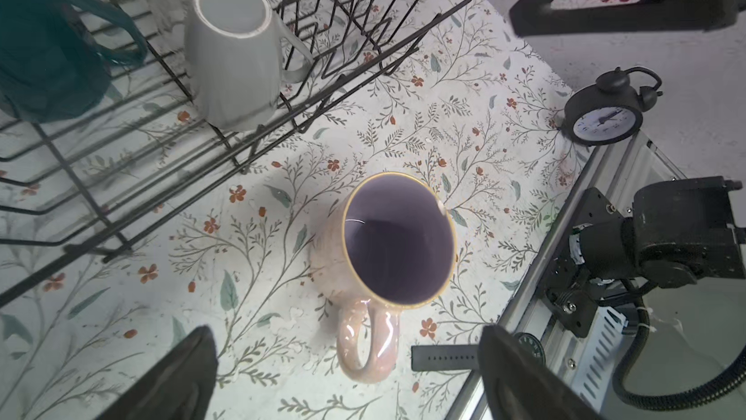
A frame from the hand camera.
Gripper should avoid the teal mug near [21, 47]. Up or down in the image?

down

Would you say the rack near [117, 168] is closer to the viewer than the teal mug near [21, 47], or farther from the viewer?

farther

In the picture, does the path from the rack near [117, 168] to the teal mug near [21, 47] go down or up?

up

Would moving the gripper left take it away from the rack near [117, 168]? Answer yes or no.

no

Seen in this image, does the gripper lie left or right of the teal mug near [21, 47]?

right

